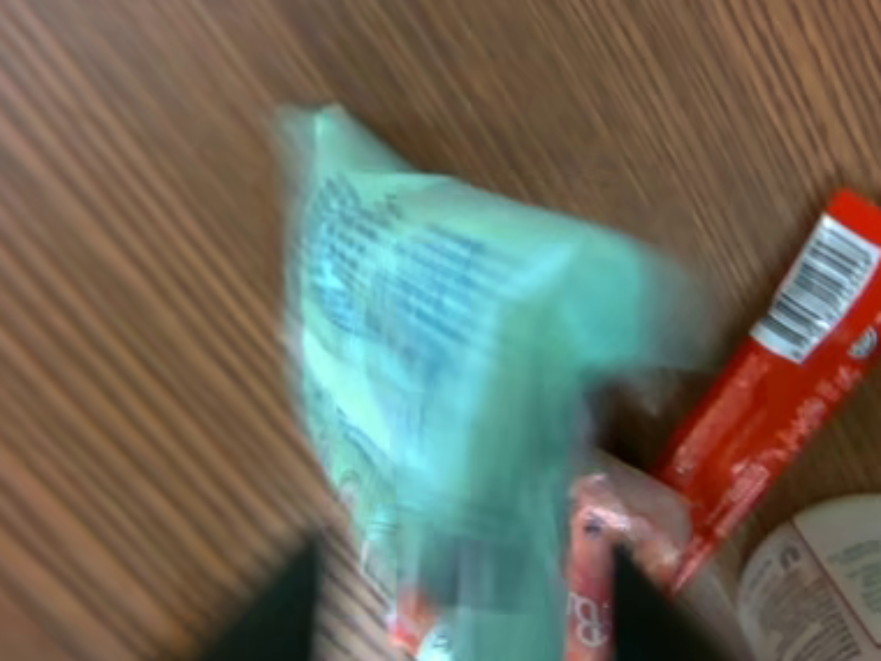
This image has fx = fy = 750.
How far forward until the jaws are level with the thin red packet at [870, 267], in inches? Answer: 3.4 in
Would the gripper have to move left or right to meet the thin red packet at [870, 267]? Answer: Right
